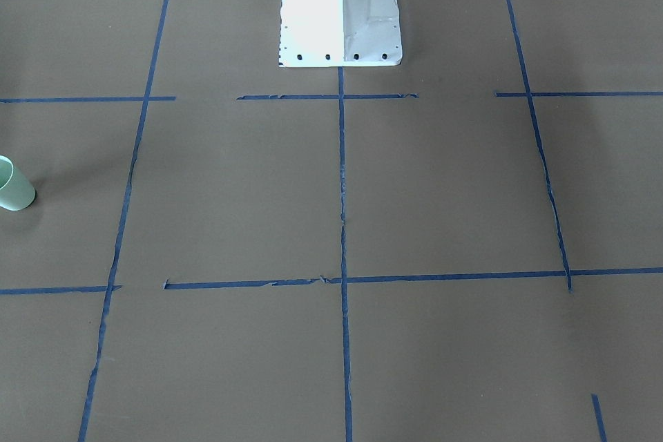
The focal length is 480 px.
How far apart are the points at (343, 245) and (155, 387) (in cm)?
37.9
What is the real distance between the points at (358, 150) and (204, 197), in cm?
30.3
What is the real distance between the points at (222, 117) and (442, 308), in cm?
57.6
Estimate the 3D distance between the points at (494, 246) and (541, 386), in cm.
24.9
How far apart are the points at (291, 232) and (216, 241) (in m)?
0.13
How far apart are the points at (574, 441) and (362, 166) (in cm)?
59.0
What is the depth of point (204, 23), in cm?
106.2
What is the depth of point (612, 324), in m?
0.82
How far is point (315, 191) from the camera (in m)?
0.90
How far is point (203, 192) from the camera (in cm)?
88.7
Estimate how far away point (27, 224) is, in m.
0.85
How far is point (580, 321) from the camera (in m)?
0.82
